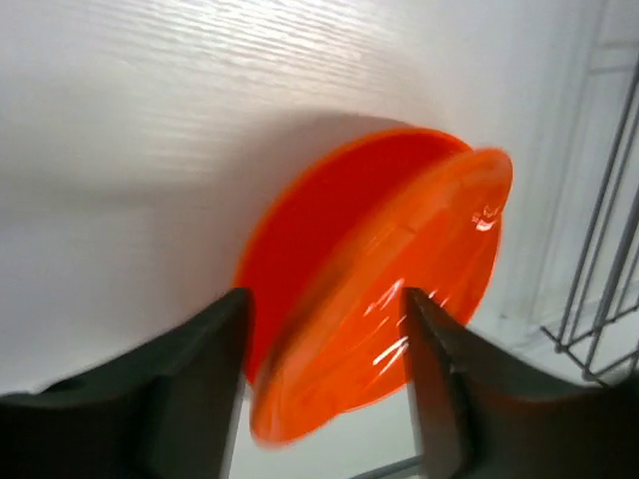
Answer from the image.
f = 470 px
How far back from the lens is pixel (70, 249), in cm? 15.8 cm
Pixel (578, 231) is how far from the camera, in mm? 308 mm
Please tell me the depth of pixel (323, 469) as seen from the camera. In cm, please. 28.6 cm
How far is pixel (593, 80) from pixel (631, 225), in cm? 14.0 cm
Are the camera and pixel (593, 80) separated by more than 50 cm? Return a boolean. false
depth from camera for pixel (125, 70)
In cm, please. 14.4 cm
